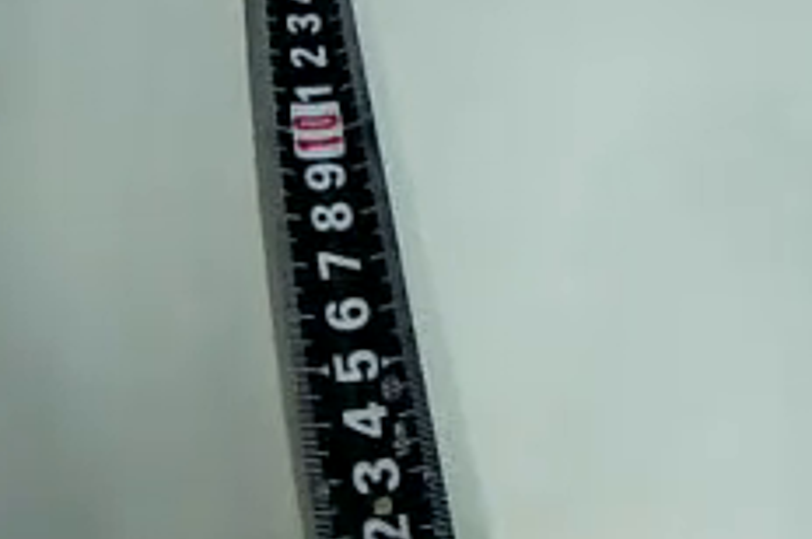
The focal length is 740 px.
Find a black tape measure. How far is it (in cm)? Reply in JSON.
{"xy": [372, 484], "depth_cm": 12.2}
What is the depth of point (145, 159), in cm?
16.7
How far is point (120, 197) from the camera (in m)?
0.16
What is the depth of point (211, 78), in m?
0.17
